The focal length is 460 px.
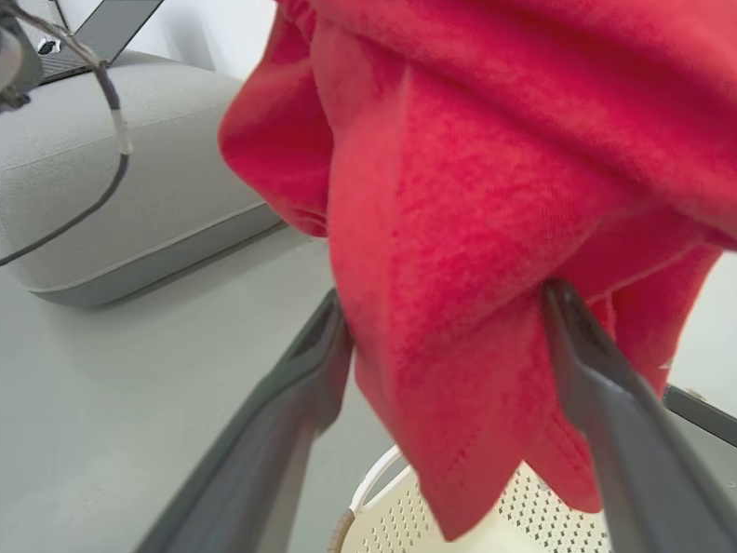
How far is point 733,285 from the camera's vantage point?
455mm

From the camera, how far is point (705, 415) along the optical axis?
0.53 m

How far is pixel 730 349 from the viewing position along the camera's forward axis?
0.48 m

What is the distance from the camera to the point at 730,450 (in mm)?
515
